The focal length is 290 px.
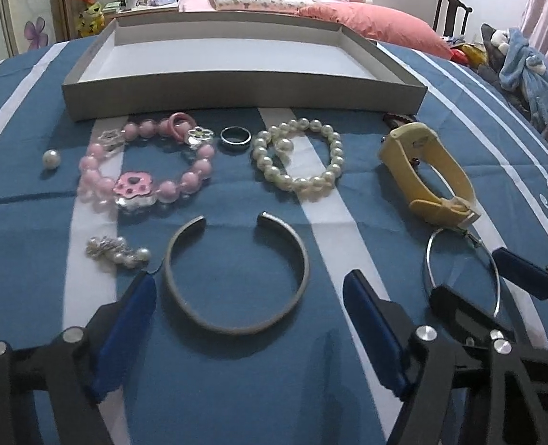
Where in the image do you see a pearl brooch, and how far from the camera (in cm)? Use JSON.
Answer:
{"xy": [116, 252], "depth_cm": 12.6}

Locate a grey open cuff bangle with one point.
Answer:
[235,271]

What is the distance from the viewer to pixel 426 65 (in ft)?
1.369

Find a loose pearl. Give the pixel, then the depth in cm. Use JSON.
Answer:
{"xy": [51, 159], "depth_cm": 14.8}

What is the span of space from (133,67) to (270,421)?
316mm

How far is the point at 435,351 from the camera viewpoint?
2.57 inches

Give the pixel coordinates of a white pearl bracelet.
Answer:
[297, 159]

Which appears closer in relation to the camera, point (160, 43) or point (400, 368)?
point (400, 368)

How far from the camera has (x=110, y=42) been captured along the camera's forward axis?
26.3 cm

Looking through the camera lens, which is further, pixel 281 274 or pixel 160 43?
pixel 160 43

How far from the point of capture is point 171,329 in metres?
0.115

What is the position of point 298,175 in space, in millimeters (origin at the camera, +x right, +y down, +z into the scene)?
(15, -30, 183)

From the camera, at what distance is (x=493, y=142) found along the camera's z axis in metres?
0.286

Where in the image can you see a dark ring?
(235, 137)

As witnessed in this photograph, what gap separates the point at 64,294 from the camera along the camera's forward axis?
11.1cm

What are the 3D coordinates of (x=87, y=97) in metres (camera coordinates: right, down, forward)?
(-0.137, -0.091, 0.170)

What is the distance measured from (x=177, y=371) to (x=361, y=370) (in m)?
0.080

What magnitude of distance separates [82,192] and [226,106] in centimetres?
12.6

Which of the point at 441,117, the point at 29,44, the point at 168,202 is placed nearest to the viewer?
the point at 168,202

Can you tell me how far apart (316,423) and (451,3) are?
2934 mm

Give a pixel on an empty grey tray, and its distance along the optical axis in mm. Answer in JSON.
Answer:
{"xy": [243, 93], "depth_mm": 207}

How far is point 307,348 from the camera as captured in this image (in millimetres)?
121

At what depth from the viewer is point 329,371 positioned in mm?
115
